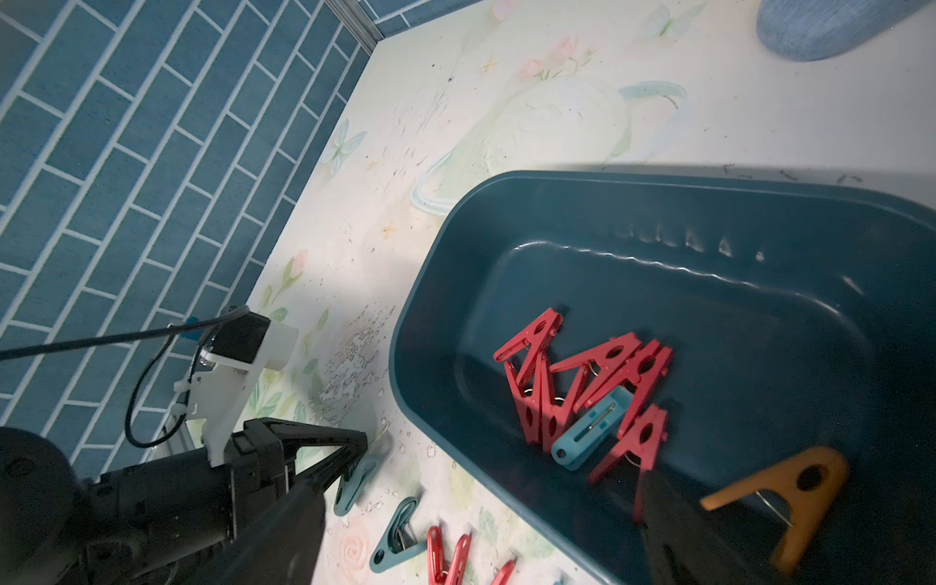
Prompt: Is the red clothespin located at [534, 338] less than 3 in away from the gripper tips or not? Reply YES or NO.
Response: NO

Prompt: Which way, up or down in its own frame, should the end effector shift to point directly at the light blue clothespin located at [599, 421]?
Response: It's down in the gripper's frame.

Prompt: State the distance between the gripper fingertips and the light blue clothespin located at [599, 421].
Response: Looks like 4.7 in.

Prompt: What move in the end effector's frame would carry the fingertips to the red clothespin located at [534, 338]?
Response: Go 1.7 in to the right, 1.5 in down and 5.4 in forward.

